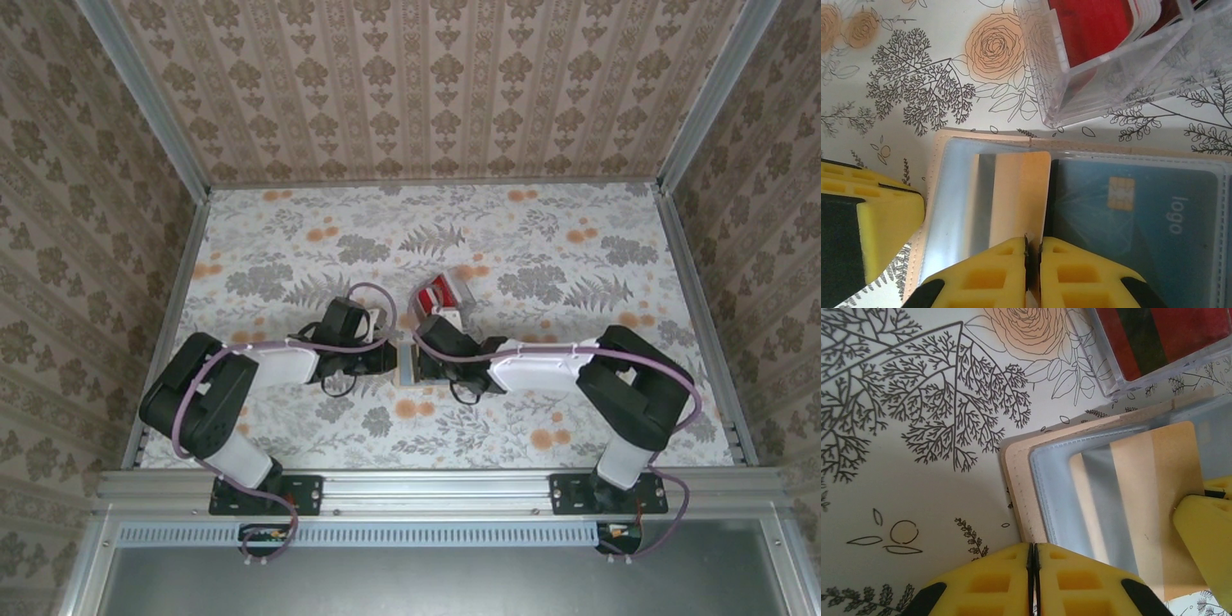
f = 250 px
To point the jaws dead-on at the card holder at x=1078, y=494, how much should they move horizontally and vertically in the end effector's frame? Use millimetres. 19 right, then 15 up
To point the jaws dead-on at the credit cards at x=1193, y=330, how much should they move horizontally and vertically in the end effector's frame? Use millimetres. 59 right, then 76 up
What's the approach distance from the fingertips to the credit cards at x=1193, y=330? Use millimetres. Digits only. 35
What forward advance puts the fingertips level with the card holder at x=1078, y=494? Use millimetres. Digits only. 18
